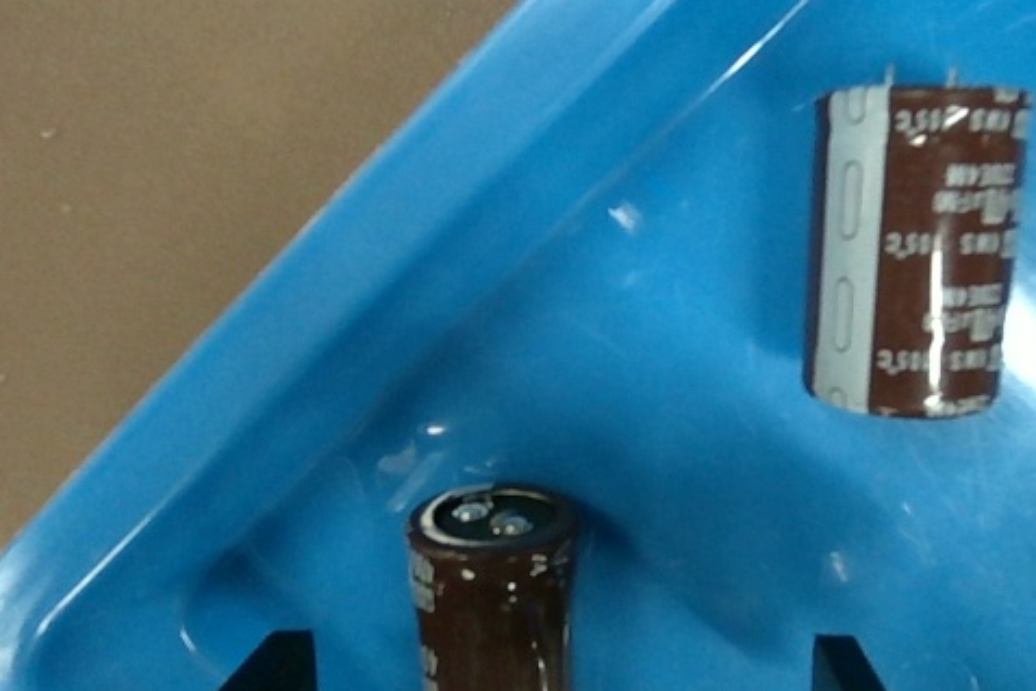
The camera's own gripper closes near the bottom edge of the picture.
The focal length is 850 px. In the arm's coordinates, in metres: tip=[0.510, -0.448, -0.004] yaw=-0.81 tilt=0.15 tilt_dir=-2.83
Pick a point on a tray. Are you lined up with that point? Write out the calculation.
Tray: pixel (567, 157)
Spot straight below the gripper: (564, 679)
Gap right in the picture ≈ 0.006 m
Gap up in the picture ≈ 0.099 m
Picture right, in the arm's axes = (cos(yaw), sin(yaw)) = (cos(-0.81), sin(-0.81)) = (0.689, -0.724)
Picture up, in the arm's axes = (-sin(yaw), cos(yaw)) = (0.724, 0.689)
Move = gap right × picture right + gap up × picture up = 0.006 × (0.689, -0.724) + 0.099 × (0.724, 0.689) = (0.076, 0.064) m
Goal = tip + move = (0.510, -0.448) + (0.076, 0.064) = (0.586, -0.384) m
Distance to move = √(0.076² + 0.064²) = 0.099 m
Lined up (within 0.02 m)? 0.099 ≥ 0.02, so no
